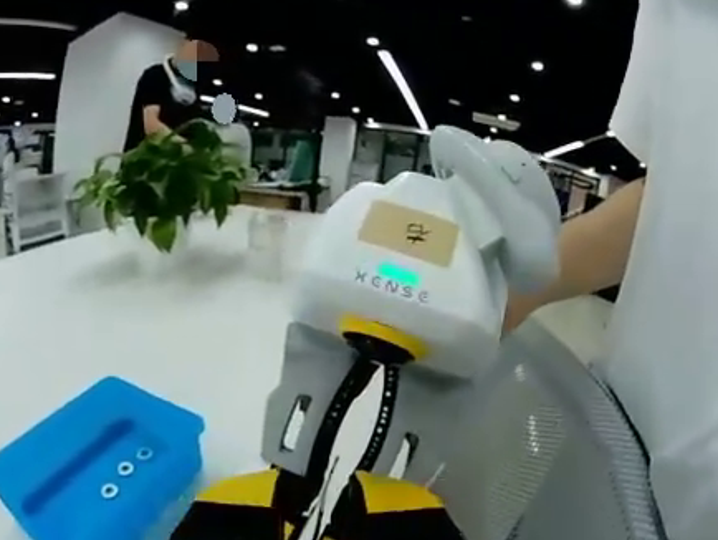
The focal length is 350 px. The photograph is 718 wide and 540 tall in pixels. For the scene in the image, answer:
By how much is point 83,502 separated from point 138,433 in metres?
0.097

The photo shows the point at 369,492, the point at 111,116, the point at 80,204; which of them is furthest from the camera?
the point at 111,116

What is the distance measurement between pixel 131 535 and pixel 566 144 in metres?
6.141

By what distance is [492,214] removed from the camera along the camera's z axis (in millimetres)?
92

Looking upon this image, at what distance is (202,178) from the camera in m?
0.630

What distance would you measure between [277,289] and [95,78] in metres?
2.998

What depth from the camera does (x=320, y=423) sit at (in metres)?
0.132

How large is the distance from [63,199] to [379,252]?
2.963m

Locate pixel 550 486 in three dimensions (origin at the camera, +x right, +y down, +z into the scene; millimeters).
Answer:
(133, 138, 174)

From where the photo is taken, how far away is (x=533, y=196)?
88 millimetres

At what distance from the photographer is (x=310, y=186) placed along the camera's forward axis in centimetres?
191.5

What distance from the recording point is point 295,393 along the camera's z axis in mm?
137

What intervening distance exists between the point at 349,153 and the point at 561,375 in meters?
5.765

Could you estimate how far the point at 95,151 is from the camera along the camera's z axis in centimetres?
217.0

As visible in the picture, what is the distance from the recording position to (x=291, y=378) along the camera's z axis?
139mm

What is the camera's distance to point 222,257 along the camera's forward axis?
0.836 m

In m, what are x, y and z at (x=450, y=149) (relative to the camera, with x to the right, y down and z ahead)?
(0.028, -0.036, 0.099)

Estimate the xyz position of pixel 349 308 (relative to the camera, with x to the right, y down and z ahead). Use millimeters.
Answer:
(-2, 10, 87)

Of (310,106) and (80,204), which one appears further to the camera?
(310,106)

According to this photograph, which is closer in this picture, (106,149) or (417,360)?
(417,360)

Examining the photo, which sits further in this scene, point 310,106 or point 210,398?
point 310,106

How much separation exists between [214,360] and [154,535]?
0.259 m

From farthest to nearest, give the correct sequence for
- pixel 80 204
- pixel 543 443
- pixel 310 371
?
pixel 80 204 → pixel 543 443 → pixel 310 371
